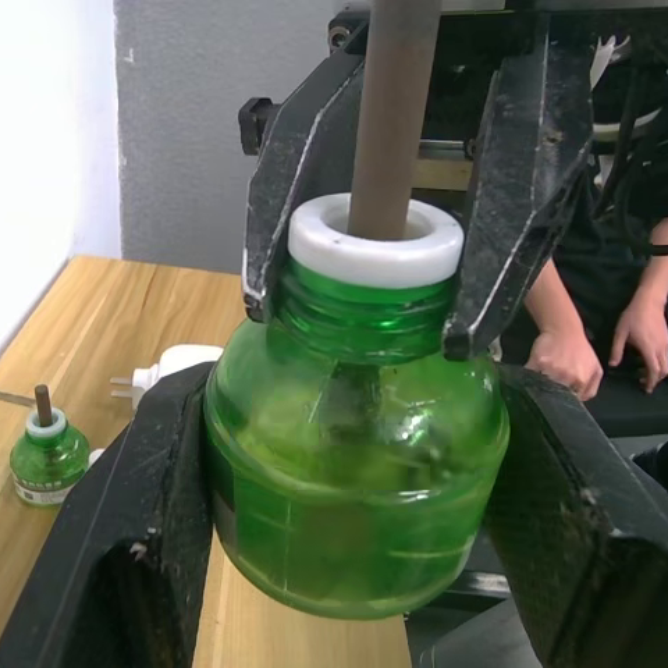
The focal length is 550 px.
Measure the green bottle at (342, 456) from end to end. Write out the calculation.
Real span ≈ 5.7 cm
Endpoints: (291, 606), (429, 208)
Apparent span = √((429 - 291)² + (606 - 208)²) = 421 px
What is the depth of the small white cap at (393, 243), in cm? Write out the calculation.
Real span ≈ 2.1 cm
Endpoints: (290, 233), (461, 251)
Apparent span = √((461 - 290)² + (251 - 233)²) = 172 px
Distance = focal length · real span / apparent span = 550 · 2.1 / 172 = 6.7 cm
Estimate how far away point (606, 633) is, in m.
0.062
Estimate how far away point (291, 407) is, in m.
0.069
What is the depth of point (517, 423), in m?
0.074
